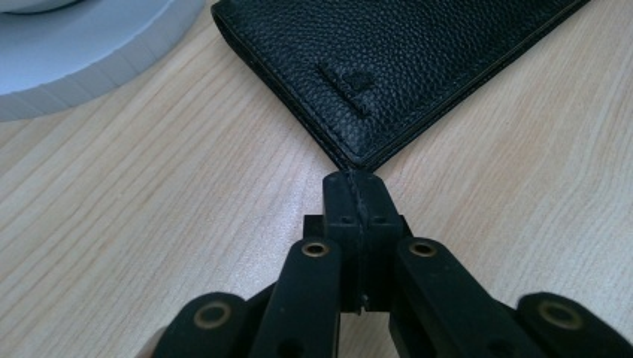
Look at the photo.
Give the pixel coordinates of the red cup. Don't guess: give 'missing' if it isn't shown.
missing
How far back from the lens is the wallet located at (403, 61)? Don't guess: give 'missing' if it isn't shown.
0.120 metres.
